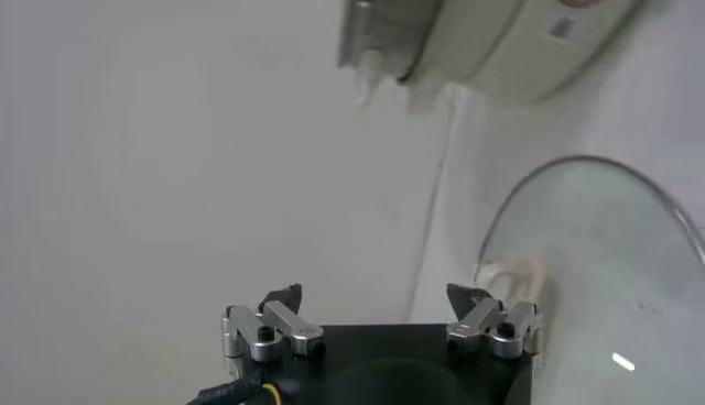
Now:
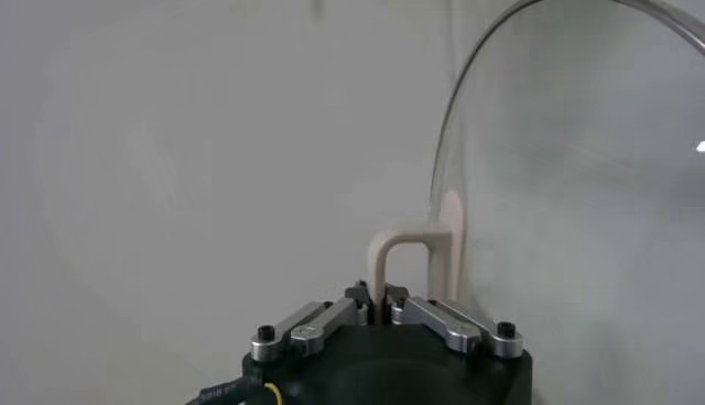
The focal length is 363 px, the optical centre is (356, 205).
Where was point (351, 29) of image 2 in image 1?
[373, 100]
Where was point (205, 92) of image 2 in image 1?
[237, 111]
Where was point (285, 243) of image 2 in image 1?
[264, 255]
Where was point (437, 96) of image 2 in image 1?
[425, 172]
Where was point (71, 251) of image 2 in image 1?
[65, 207]
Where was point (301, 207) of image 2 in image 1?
[287, 228]
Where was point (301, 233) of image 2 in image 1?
[280, 251]
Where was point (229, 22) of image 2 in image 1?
[277, 63]
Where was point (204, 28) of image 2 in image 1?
[254, 60]
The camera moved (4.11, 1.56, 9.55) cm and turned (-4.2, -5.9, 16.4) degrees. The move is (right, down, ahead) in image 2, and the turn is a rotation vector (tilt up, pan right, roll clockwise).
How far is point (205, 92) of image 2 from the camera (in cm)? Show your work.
Match in image 1: (237, 111)
Lens distortion: small
With the camera's turn undone = (237, 111) rotated by (4.2, 5.9, -16.4) degrees = (250, 118)
Parallax in x = 250 - 205 = 45 px
Pixels from centre = 250 - 356 = -106 px
Depth = (focal length * move right - pixels from centre * move ahead) / parallax = (363 * 4.11 - (-106) * 9.55) / 45 = (1491.93 - (-1012.3)) / 45 = 2504.23 / 45 = 55.6 cm
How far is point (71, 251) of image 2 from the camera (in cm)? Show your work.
Match in image 1: (65, 207)
Lens distortion: small
With the camera's turn undone = (65, 207) rotated by (4.2, 5.9, -16.4) degrees = (130, 252)
Parallax in x = 130 - 71 = 59 px
Pixels from centre = 130 - 356 = -226 px
Depth = (focal length * move right - pixels from centre * move ahead) / parallax = (363 * 4.11 - (-226) * 9.55) / 59 = (1491.93 - (-2158.3)) / 59 = 3650.23 / 59 = 61.9 cm
